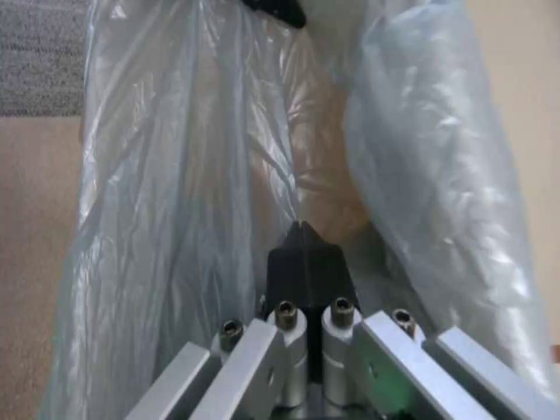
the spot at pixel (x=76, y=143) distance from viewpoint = 16.9 in
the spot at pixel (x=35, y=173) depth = 15.5 in
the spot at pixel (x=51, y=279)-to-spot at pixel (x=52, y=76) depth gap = 3.1 in
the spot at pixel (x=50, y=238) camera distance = 15.0 in
